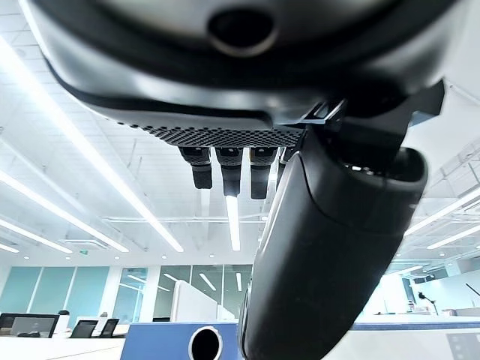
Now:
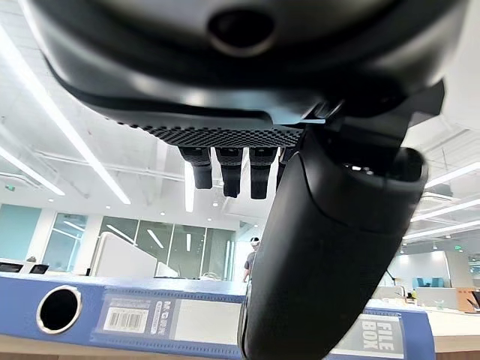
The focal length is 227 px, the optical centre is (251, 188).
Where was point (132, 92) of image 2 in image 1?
on the gripper
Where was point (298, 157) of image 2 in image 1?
on the gripper
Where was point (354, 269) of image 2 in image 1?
on the gripper
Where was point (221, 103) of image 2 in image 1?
on the gripper
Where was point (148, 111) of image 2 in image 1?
on the gripper
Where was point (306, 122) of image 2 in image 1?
on the gripper
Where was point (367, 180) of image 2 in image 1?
on the gripper
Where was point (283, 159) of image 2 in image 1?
on the gripper
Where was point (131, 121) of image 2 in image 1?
on the gripper
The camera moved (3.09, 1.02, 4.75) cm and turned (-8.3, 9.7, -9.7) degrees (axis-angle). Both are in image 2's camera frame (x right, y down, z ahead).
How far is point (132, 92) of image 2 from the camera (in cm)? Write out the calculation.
Match in image 1: it moves with the camera, so can't triangulate
Depth by eye ~ 5.6 cm
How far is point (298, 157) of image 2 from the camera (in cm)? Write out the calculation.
Match in image 1: it moves with the camera, so can't triangulate
Depth by eye ~ 6.4 cm
